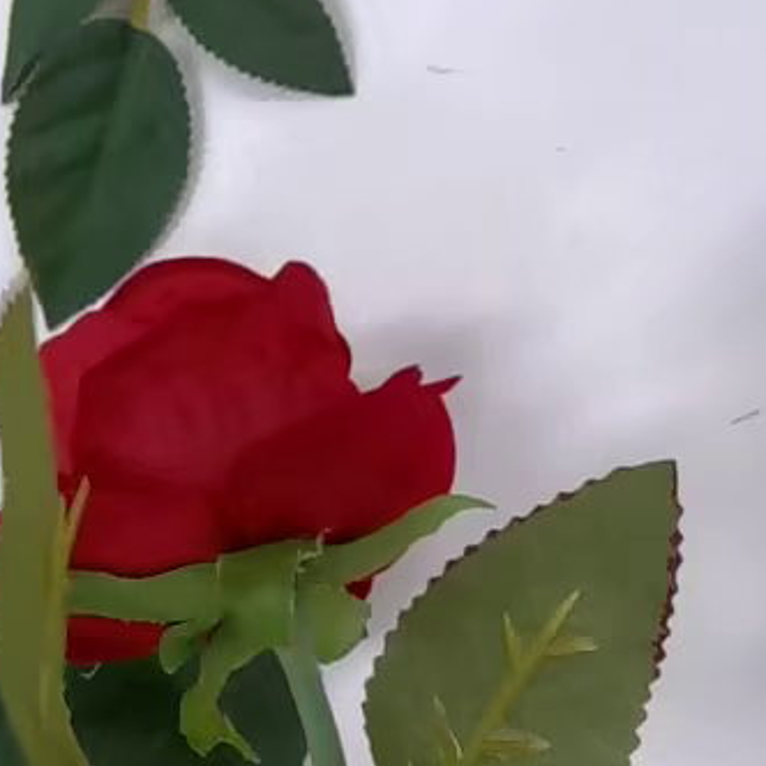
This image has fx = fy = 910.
Q: Is the width of the big leaf at (100, 144) above 20 millimeters?
A: yep
Q: Please tell me the depth of the big leaf at (100, 144) as seen from the camera. (in millimeters) Just the number.
A: 226
Q: Next: overall length of the big leaf at (100, 144). (in millimeters) Just the number.
A: 68
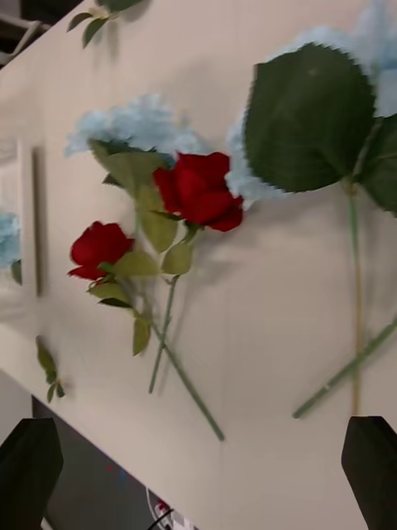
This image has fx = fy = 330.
Q: Please tell me the depth of the red rose at (196, 188) as seen from the camera. (in millimeters) Just the number.
A: 287
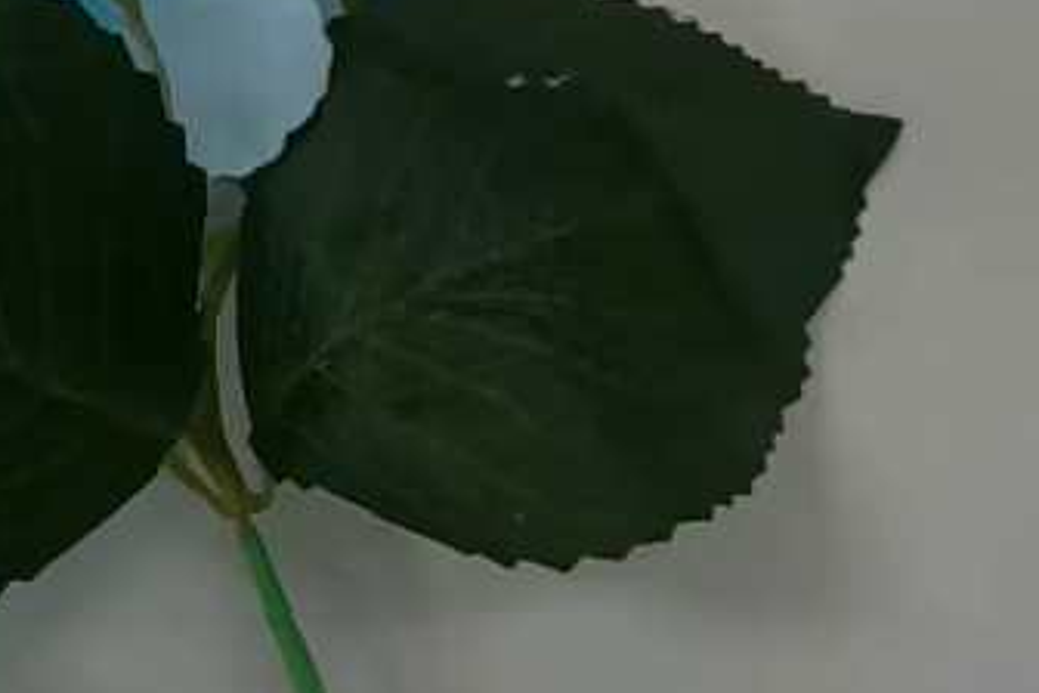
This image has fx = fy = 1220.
Q: Please tell me the depth of the dark green leaf at (29, 239) as seen from the camera. (in millimeters) Just the number.
A: 151
